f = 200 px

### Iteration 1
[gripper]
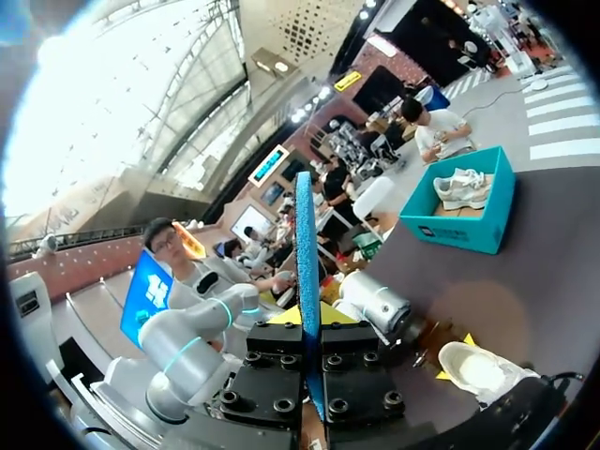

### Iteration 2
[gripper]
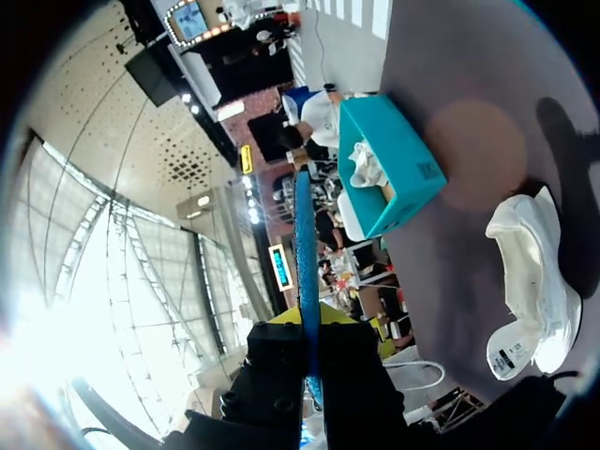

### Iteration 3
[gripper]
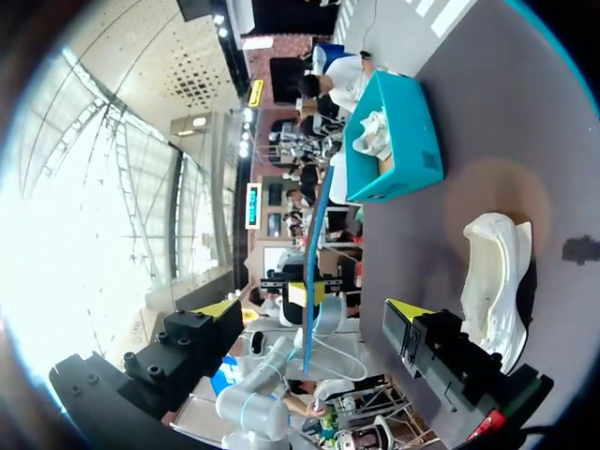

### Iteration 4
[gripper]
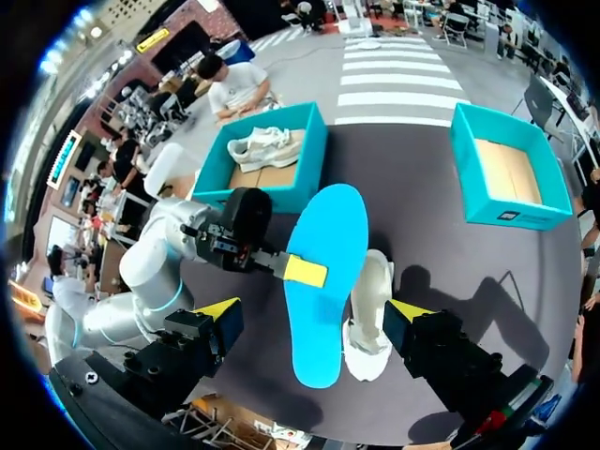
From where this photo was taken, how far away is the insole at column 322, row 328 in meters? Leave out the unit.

0.19

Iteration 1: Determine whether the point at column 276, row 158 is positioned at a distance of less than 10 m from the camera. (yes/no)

Yes

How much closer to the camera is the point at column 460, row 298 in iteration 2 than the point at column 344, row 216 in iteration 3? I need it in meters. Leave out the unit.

2.45

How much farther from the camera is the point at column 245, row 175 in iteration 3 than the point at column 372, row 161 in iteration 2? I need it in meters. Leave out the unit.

6.30

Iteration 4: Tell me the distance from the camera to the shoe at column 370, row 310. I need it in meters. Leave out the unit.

0.34

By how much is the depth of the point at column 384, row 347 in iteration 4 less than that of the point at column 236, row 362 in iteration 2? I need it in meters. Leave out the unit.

4.71

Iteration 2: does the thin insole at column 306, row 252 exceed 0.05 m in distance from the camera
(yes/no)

Yes

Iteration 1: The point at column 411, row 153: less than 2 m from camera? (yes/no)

No

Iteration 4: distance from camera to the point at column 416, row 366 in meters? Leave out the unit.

0.06

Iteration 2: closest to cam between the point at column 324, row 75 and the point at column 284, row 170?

point at column 324, row 75

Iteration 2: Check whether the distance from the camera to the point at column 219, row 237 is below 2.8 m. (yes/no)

No

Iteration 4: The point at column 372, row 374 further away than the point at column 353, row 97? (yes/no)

No

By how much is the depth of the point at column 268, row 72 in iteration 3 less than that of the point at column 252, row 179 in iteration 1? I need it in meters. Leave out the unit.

2.47

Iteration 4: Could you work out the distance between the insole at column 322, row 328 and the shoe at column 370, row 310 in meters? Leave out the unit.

0.18

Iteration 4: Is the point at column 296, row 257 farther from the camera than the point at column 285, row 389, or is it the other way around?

point at column 285, row 389

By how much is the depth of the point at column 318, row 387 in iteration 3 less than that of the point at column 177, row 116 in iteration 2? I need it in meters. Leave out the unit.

3.21

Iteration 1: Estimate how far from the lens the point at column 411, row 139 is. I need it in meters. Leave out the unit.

4.02

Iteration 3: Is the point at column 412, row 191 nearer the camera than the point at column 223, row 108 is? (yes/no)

Yes

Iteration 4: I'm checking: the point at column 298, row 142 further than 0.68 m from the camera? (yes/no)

No

